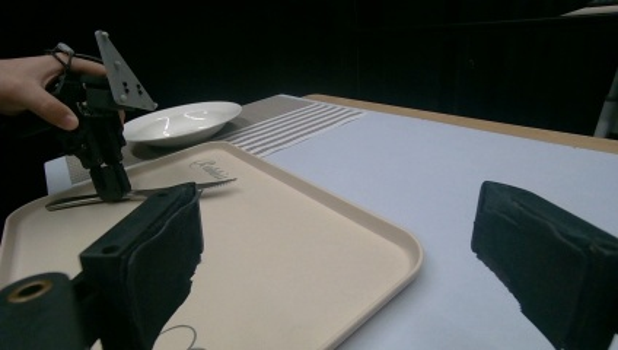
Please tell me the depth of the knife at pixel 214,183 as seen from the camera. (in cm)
around 36.7 centimetres
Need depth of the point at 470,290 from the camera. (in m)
around 0.210 metres
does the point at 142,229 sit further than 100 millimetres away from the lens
no
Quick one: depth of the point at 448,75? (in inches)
around 46.0 inches
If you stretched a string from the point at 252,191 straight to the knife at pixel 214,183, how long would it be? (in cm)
around 4.8 centimetres
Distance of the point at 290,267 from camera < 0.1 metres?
no
